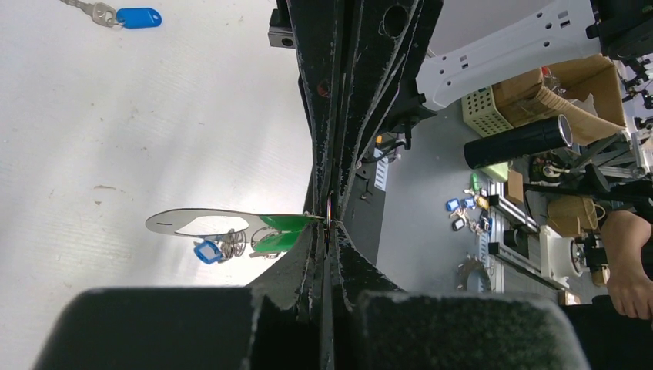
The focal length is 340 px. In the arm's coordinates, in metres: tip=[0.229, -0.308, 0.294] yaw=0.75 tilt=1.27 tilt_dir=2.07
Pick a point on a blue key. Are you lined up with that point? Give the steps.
Blue key: pixel (132, 17)
Going straight down, the gripper lands at: (166, 264)
Offset right in the image ≈ -0.079 m
Offset up in the image ≈ 0.267 m
Image right, in the arm's axes = (cos(yaw), sin(yaw)) = (cos(0.75), sin(0.75)) = (0.732, 0.682)
Image up, in the arm's axes = (-sin(yaw), cos(yaw)) = (-0.682, 0.732)
Move = offset right · image right + offset up · image up = -0.079 · (0.732, 0.682) + 0.267 · (-0.682, 0.732) = (-0.240, 0.142) m
New position = tip + move = (0.229, -0.308) + (-0.240, 0.142) = (-0.011, -0.166) m
Length of the move = √((-0.240)² + 0.142²) = 0.279 m
Lined up (within 0.02 m)? 0.279 ≥ 0.02, so no
